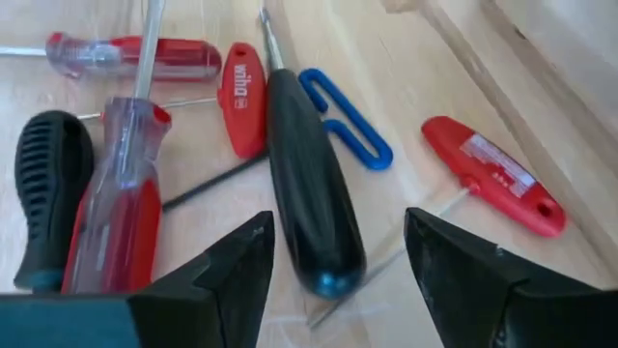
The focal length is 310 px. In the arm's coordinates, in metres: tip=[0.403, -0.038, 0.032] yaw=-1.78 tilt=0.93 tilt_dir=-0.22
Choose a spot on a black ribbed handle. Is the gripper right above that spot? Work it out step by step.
Black ribbed handle: pixel (48, 193)
Where the gripper would land: (337, 226)
Error right in the picture ≈ -0.116 m
Error up in the picture ≈ 0.017 m
Picture right, in the arm's axes = (cos(yaw), sin(yaw)) = (cos(-1.78), sin(-1.78)) = (-0.208, -0.978)
Picture up, in the arm's axes = (-sin(yaw), cos(yaw)) = (0.978, -0.208)
Move = error right · picture right + error up · picture up = -0.116 · (-0.208, -0.978) + 0.017 · (0.978, -0.208) = (0.041, 0.110) m
Goal = tip + move = (0.403, -0.038) + (0.041, 0.110) = (0.444, 0.072) m
Distance to move = √(0.041² + 0.110²) = 0.117 m
Lined up (within 0.02 m)? 0.117 ≥ 0.02, so no
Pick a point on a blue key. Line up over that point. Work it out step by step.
Blue key: pixel (349, 115)
Where the gripper would land: (337, 226)
Error right in the picture ≈ 0.013 m
Error up in the picture ≈ 0.078 m
Picture right, in the arm's axes = (cos(yaw), sin(yaw)) = (cos(-1.78), sin(-1.78)) = (-0.208, -0.978)
Picture up, in the arm's axes = (-sin(yaw), cos(yaw)) = (0.978, -0.208)
Move = error right · picture right + error up · picture up = 0.013 · (-0.208, -0.978) + 0.078 · (0.978, -0.208) = (0.074, -0.029) m
Goal = tip + move = (0.403, -0.038) + (0.074, -0.029) = (0.477, -0.067) m
Distance to move = √(0.074² + (-0.029)²) = 0.079 m
Lined up to begin with (within 0.02 m)? 0.079 ≥ 0.02, so no
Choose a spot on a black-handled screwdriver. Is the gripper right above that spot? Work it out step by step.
Black-handled screwdriver: pixel (309, 193)
Where the gripper would land: (337, 226)
Error right in the picture ≈ -0.009 m
Error up in the picture ≈ 0.013 m
Picture right, in the arm's axes = (cos(yaw), sin(yaw)) = (cos(-1.78), sin(-1.78)) = (-0.208, -0.978)
Picture up, in the arm's axes = (-sin(yaw), cos(yaw)) = (0.978, -0.208)
Move = error right · picture right + error up · picture up = -0.009 · (-0.208, -0.978) + 0.013 · (0.978, -0.208) = (0.015, 0.006) m
Goal = tip + move = (0.403, -0.038) + (0.015, 0.006) = (0.418, -0.032) m
Distance to move = √(0.015² + 0.006²) = 0.016 m
Lined up (within 0.02 m)? 0.016 < 0.02, so yes
